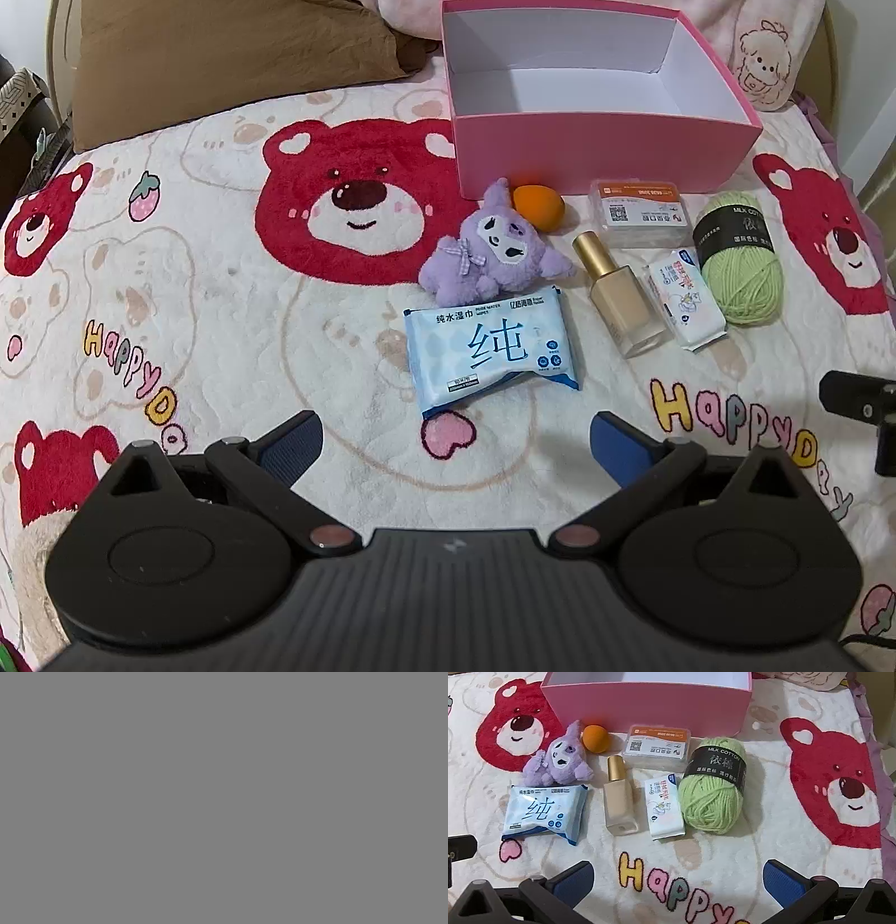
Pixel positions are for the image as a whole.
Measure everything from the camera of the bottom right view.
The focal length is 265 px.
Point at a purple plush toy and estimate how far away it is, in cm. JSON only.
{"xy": [559, 765], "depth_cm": 34.0}
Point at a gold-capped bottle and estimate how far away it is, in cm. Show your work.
Pixel: (618, 799)
Endpoints: (603, 797), (632, 792)
Apparent size = sqrt((632 - 603)^2 + (797 - 792)^2) = 29 px
True size: about 3.9 cm
Depth = focal length * true size / apparent size = 265 * 3.9 / 29 = 35.6 cm
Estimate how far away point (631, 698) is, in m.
0.32
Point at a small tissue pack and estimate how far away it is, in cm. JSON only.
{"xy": [665, 809], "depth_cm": 32.6}
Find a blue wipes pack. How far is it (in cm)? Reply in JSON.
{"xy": [544, 813], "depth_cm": 31.8}
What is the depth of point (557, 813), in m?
0.32
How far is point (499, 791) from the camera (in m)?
0.35
